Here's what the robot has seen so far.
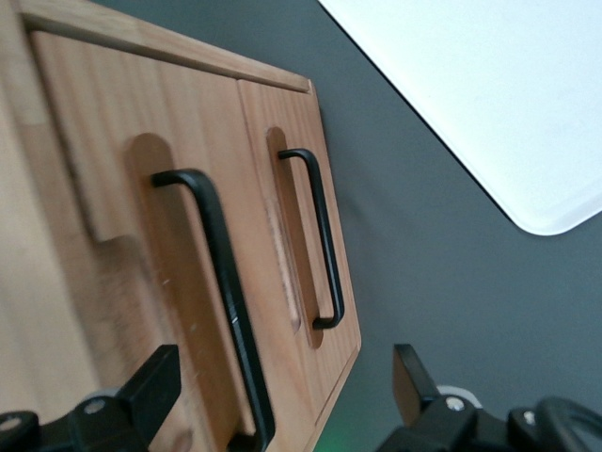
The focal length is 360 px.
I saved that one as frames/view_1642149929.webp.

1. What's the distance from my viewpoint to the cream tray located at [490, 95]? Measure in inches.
In this image, the depth of the cream tray located at [490, 95] is roughly 13.7 in.
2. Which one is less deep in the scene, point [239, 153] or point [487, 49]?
Between point [239, 153] and point [487, 49], the one that comes first in depth is point [239, 153].
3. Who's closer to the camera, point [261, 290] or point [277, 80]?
Between point [261, 290] and point [277, 80], the one more in the foreground is point [261, 290].
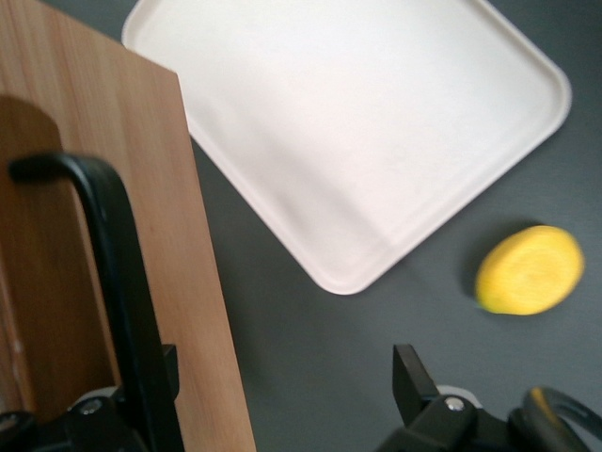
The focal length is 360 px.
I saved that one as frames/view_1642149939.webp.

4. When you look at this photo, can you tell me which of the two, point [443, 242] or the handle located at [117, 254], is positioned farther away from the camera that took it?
When point [443, 242] and the handle located at [117, 254] are compared by camera distance, the farther is point [443, 242].
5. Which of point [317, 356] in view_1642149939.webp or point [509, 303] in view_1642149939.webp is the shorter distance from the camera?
For point [317, 356] in view_1642149939.webp versus point [509, 303] in view_1642149939.webp, closer to the camera is point [509, 303] in view_1642149939.webp.
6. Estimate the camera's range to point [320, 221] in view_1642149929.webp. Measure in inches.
From the lens, point [320, 221] in view_1642149929.webp is about 12.5 in away.
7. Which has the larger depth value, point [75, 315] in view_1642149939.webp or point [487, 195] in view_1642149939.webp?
Of point [75, 315] in view_1642149939.webp and point [487, 195] in view_1642149939.webp, the more distant from the viewpoint is point [487, 195] in view_1642149939.webp.
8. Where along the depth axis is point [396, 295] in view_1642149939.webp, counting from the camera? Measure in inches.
The depth of point [396, 295] in view_1642149939.webp is 13.6 in.
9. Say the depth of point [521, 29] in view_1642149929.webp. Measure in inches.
The camera sees point [521, 29] in view_1642149929.webp at a depth of 12.9 in.
